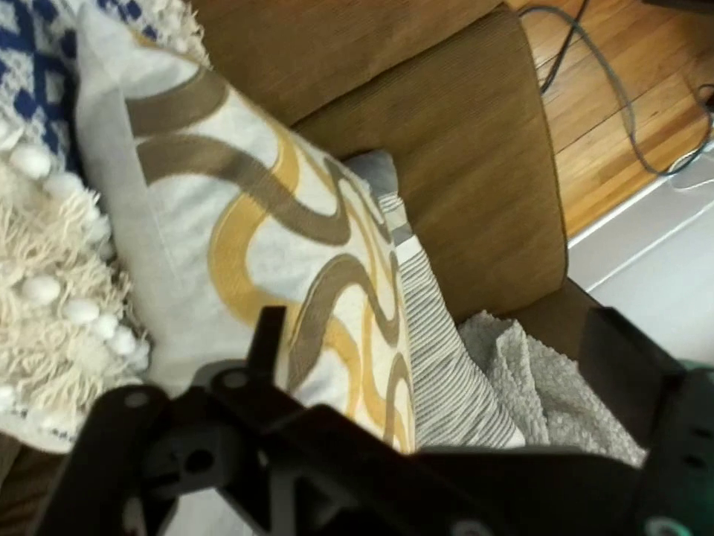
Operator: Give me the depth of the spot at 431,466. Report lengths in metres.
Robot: 0.093 metres
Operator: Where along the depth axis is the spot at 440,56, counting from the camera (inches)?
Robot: 27.0 inches
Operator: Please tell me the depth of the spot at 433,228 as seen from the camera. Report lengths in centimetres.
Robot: 83.3 centimetres
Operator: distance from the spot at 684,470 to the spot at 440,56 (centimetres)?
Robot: 67.1 centimetres
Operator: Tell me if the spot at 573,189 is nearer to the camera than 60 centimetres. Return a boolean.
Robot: false
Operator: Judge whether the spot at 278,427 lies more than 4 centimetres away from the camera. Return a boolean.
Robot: true
